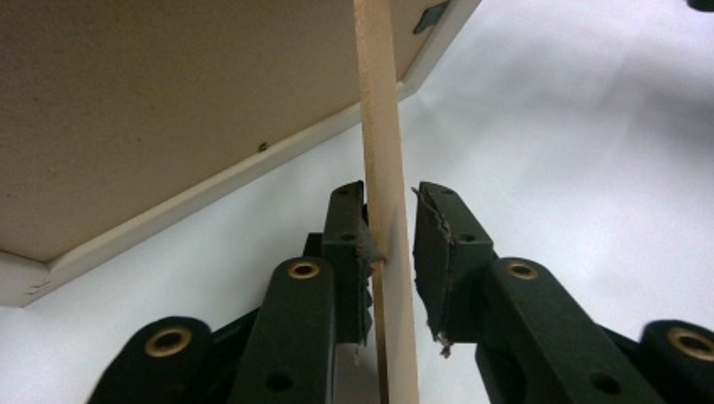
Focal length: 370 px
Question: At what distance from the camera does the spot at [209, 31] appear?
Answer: 116 mm

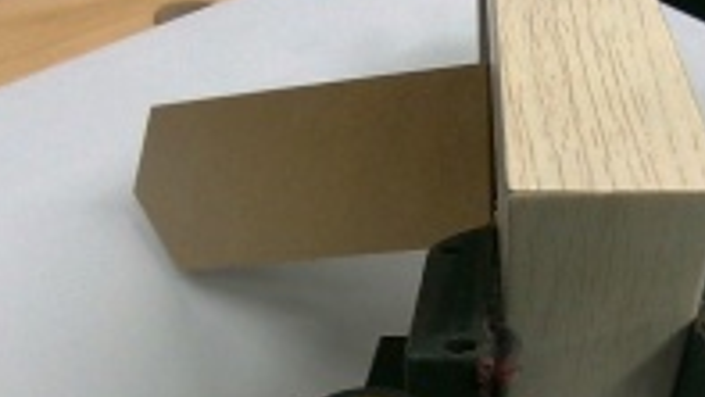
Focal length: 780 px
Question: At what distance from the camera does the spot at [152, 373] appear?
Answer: 280 mm

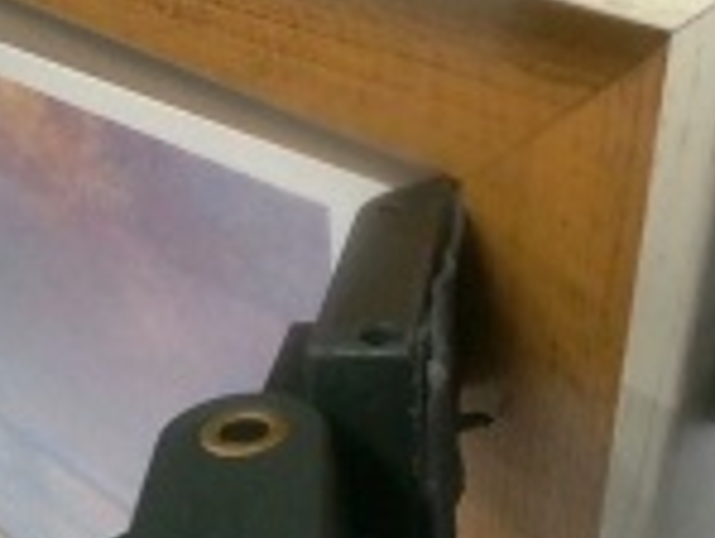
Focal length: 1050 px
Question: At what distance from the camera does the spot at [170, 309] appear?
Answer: 156 mm

